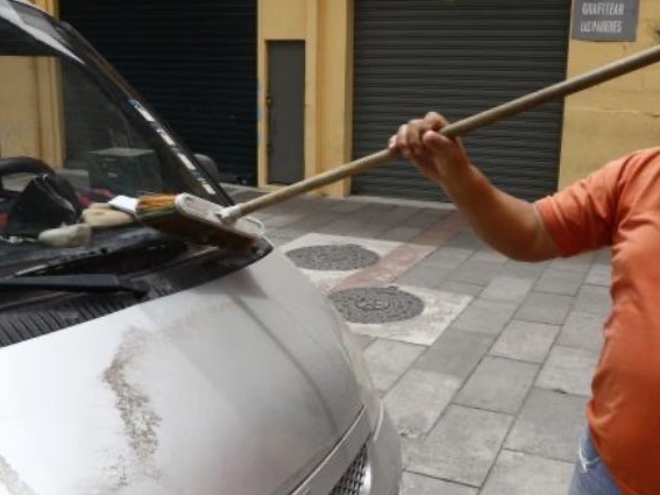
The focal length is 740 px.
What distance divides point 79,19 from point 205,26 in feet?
7.74

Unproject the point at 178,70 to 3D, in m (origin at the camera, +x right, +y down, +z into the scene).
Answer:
(-2.21, -2.60, 11.07)

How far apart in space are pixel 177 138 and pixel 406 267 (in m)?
4.25

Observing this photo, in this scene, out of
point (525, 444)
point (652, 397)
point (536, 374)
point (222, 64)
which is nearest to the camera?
point (652, 397)

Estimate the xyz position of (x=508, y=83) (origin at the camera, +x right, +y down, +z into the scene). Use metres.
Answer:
(2.17, -2.00, 8.90)

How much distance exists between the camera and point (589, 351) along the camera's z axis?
191 inches

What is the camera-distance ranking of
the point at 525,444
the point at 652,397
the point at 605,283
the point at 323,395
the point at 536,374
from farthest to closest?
the point at 605,283
the point at 536,374
the point at 525,444
the point at 323,395
the point at 652,397

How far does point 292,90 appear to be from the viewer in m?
10.0

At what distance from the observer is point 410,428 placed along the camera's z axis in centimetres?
384

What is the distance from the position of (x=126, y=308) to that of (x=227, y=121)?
30.7ft

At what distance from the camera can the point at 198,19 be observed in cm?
1072

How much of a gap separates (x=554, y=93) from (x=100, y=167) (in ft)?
5.07

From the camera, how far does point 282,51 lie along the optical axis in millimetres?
10027

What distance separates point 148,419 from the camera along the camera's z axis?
4.89 ft

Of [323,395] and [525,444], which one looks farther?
[525,444]

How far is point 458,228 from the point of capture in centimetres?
832

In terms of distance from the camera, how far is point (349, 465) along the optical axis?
1.94 metres

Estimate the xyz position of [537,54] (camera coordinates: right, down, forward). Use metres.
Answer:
(2.47, -2.31, 8.70)

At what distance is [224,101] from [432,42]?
325cm

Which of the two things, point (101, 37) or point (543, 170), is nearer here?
point (543, 170)

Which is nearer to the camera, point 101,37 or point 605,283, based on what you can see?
point 605,283

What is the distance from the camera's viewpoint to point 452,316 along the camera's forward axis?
5.54m

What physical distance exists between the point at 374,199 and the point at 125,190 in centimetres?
761
